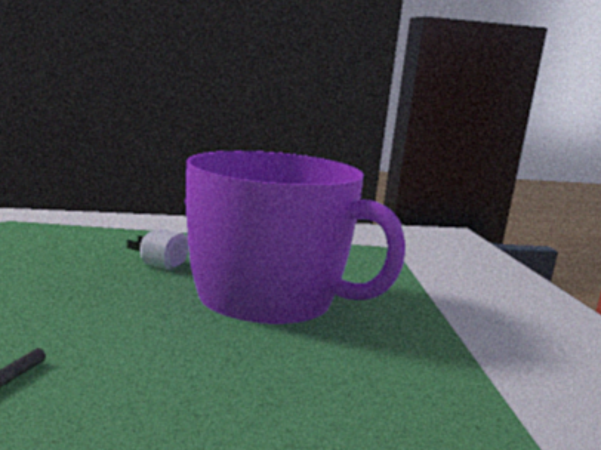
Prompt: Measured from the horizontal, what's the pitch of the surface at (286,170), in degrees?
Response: 89 degrees

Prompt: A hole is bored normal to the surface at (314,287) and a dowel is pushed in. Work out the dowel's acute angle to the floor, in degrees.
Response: 11 degrees

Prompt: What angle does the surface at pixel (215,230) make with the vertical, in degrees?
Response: 3 degrees

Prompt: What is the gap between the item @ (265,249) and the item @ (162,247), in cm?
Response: 2.4 cm

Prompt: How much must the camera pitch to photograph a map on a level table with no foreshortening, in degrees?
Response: 75 degrees

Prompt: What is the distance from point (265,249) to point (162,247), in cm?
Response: 10.7 cm

